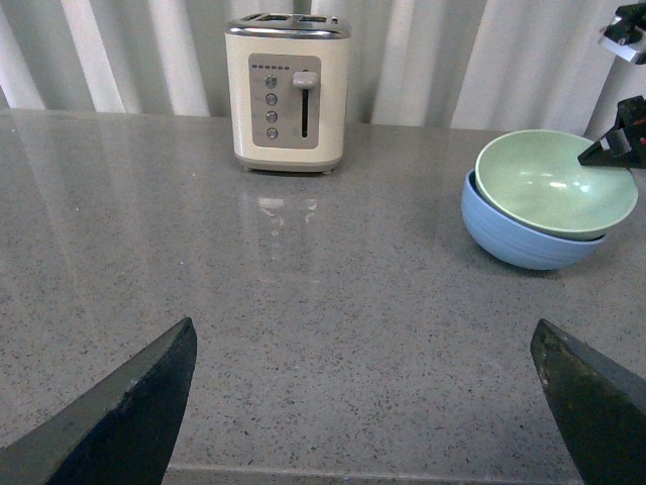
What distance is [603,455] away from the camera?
79 millimetres

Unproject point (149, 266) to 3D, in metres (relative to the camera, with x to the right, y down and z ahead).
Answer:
(-0.159, 0.016, 0.370)

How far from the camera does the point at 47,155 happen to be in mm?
600

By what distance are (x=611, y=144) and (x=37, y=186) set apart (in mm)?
638

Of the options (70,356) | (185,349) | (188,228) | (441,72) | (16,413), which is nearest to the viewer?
(185,349)

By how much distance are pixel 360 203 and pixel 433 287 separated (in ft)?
0.568

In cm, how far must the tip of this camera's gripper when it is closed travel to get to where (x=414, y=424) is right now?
17.1

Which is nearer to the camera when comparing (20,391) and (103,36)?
(20,391)

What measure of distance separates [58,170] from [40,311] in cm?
32.2

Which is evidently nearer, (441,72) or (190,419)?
(190,419)

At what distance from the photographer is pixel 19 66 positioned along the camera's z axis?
2.430ft

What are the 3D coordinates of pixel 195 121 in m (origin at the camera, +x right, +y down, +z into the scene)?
(-0.246, -0.244, 0.774)

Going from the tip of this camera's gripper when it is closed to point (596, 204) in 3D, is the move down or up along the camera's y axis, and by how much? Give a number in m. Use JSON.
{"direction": "up", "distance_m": 0.062}

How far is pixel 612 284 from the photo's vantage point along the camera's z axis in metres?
0.374

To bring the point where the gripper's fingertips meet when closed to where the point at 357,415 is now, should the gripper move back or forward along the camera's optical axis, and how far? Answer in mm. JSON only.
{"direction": "forward", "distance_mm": 145}

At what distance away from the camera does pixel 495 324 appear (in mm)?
321

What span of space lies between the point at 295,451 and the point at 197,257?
0.717 feet

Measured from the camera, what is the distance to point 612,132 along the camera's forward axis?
0.351m

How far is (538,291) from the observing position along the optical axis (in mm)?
359

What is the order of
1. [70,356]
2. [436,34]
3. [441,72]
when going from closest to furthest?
[70,356] → [436,34] → [441,72]

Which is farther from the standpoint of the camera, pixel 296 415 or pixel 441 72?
pixel 441 72

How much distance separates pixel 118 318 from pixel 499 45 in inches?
28.90

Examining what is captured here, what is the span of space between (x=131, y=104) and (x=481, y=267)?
72.5cm

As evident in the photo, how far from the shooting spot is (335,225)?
1.471 feet

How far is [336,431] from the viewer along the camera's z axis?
236mm

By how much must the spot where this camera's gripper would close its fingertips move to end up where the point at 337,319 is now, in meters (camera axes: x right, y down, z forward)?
(0.003, 0.035, 0.217)

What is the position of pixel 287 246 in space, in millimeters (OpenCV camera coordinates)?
(-36, -2, 410)
